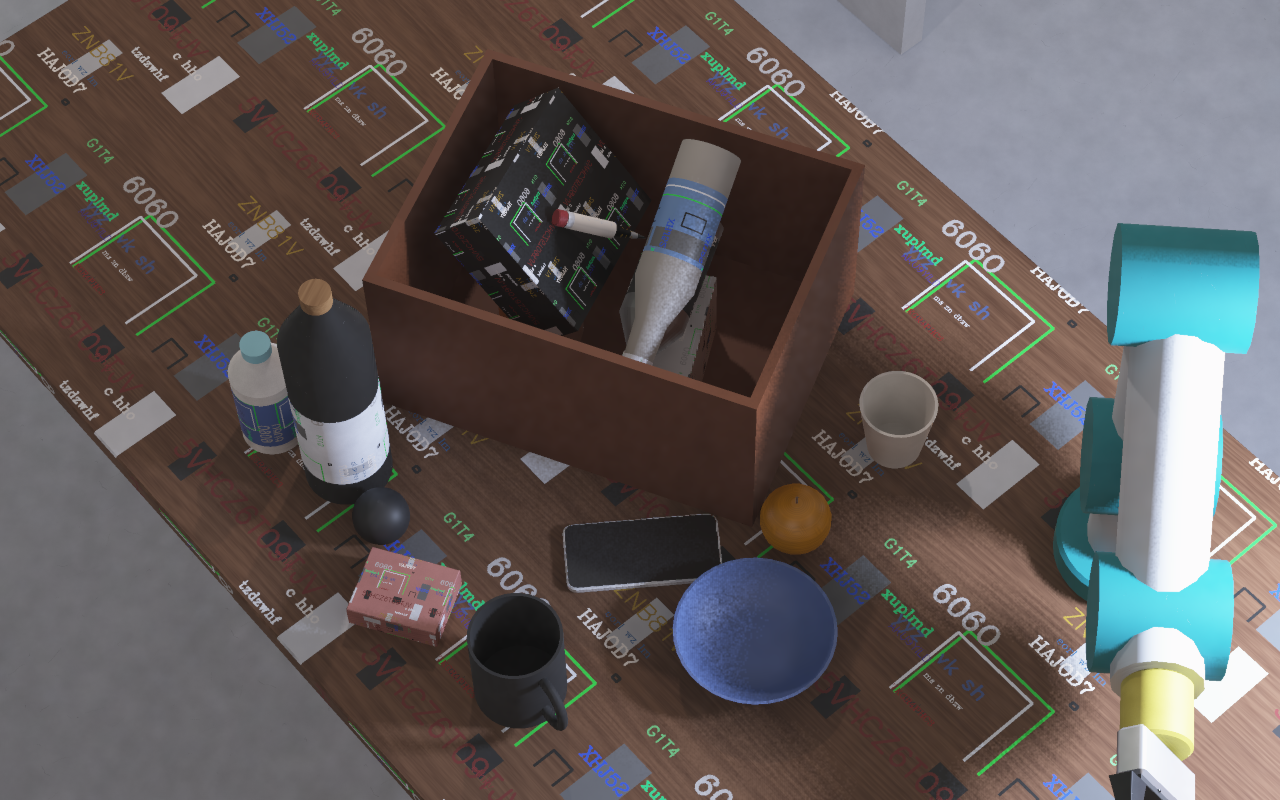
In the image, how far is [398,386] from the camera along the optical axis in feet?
9.46

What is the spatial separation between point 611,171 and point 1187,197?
1.47 m

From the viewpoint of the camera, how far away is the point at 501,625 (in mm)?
2728

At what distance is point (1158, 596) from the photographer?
2532 mm

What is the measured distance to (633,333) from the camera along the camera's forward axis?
2743mm

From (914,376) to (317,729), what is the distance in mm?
1164

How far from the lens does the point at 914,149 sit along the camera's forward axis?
13.597 feet

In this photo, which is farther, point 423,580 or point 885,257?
point 885,257

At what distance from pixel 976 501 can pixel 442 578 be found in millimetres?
533

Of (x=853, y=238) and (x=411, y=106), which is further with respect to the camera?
(x=411, y=106)

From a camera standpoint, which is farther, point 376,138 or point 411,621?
point 376,138

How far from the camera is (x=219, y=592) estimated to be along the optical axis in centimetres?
377.8

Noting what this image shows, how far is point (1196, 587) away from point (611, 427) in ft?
1.94

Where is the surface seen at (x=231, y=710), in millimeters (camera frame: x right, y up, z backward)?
(-523, -397, -3688)

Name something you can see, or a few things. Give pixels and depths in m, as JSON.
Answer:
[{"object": "box", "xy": [404, 596], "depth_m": 2.773}]

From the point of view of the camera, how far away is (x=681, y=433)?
2.74m

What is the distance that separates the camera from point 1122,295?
8.112 ft

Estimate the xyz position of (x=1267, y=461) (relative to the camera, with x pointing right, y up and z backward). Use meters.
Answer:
(0.841, -0.082, -3.861)
